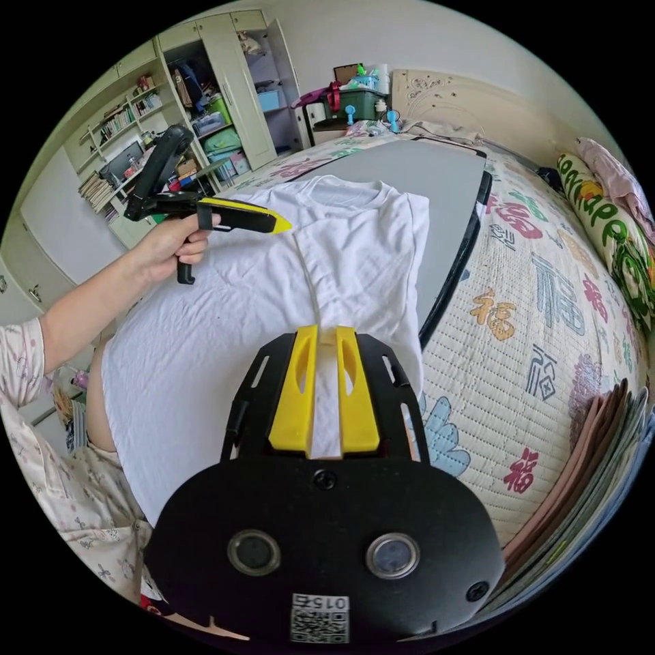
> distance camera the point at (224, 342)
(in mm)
236 millimeters
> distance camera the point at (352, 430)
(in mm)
62 millimeters
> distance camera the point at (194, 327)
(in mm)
262 millimeters
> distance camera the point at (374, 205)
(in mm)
316 millimeters
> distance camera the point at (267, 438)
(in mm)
60 millimeters
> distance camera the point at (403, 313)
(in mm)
191 millimeters
